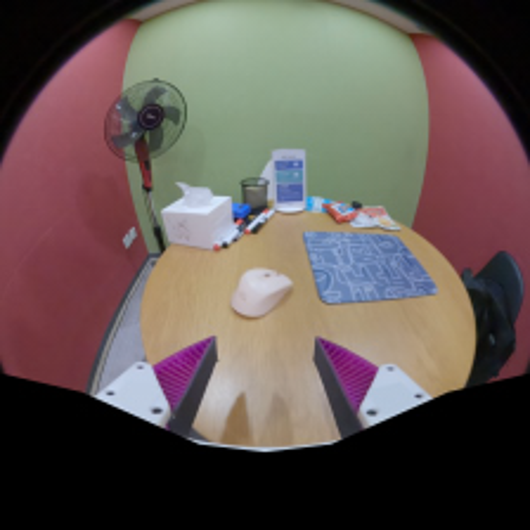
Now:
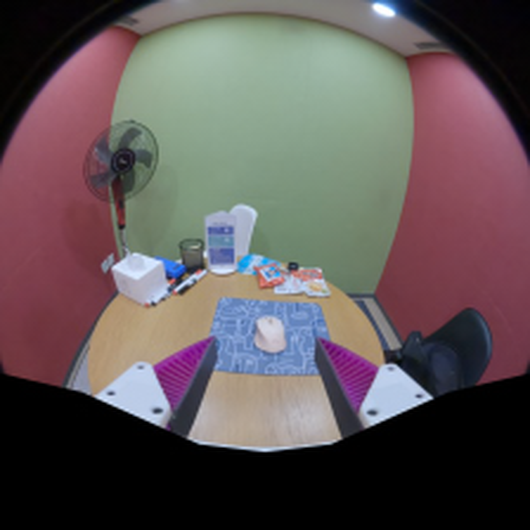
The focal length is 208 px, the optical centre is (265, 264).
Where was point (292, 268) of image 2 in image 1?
[356, 206]
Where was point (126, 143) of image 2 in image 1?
[152, 100]
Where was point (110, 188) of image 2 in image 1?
[133, 148]
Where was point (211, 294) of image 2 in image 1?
[290, 230]
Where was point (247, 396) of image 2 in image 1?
[381, 324]
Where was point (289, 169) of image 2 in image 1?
[321, 123]
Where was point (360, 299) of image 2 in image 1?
hidden
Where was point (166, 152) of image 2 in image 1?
[189, 113]
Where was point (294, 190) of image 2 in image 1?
[327, 143]
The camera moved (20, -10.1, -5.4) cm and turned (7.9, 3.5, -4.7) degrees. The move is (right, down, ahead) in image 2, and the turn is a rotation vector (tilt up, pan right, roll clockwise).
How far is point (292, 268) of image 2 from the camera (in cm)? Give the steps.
Same point in image 1: (356, 206)
Lens distortion: too large to triangulate
Depth: about 77.2 cm
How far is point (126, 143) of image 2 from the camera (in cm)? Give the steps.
Same point in image 1: (152, 100)
Lens distortion: too large to triangulate
Depth: about 72.8 cm
